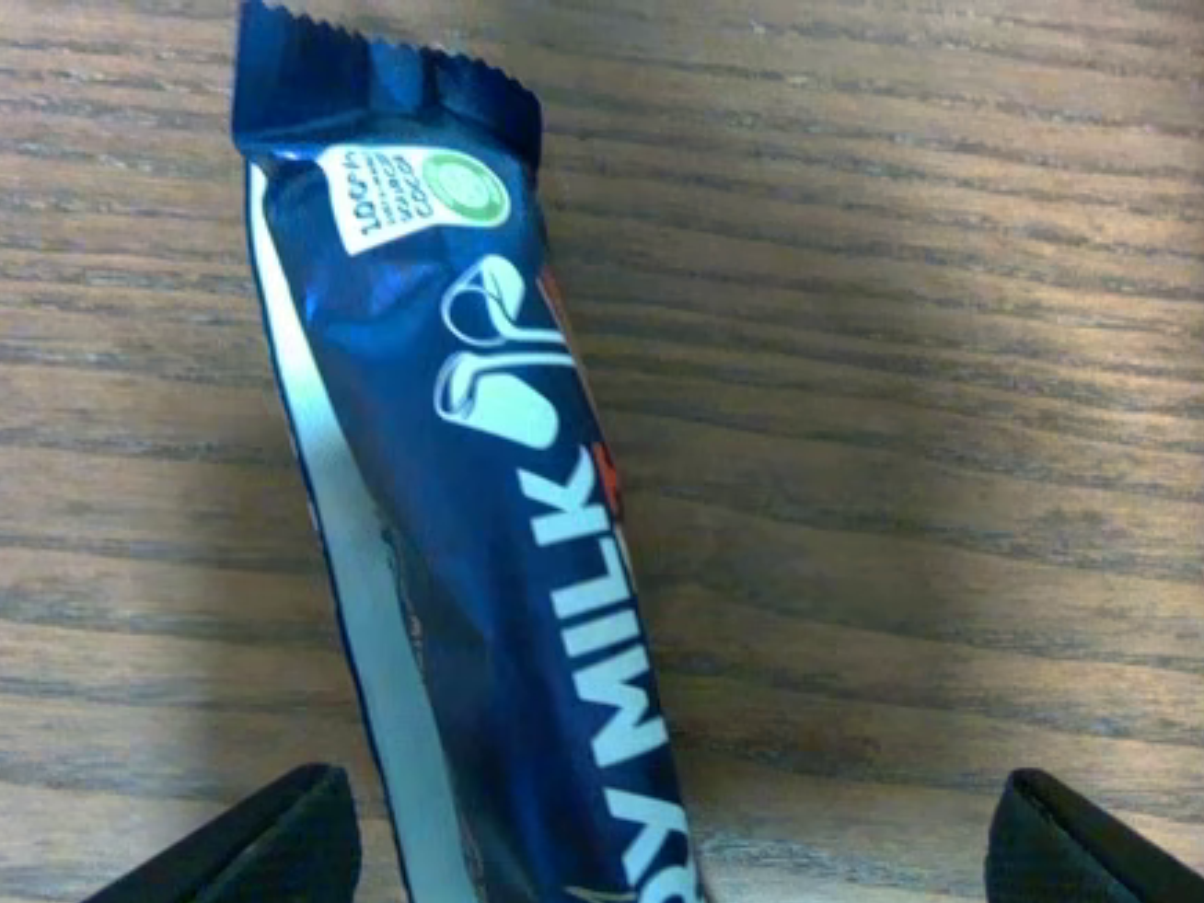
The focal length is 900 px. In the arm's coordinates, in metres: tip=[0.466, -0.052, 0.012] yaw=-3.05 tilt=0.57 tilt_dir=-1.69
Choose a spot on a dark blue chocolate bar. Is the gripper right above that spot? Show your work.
Dark blue chocolate bar: pixel (454, 457)
Spot straight below the gripper: (658, 815)
Gap right in the image ≈ -0.022 m
Gap up in the image ≈ 0.037 m
Image right, in the arm's axes = (cos(yaw), sin(yaw)) = (cos(-3.05), sin(-3.05)) = (-0.996, -0.091)
Image up, in the arm's axes = (-sin(yaw), cos(yaw)) = (0.091, -0.996)
Move = gap right · image right + gap up · image up = -0.022 · (-0.996, -0.091) + 0.037 · (0.091, -0.996) = (0.025, -0.035) m
Goal = tip + move = (0.466, -0.052) + (0.025, -0.035) = (0.491, -0.087) m
Length of the move = √(0.025² + (-0.035)²) = 0.043 m
Lined up (within 0.02 m)? 0.043 ≥ 0.02, so no
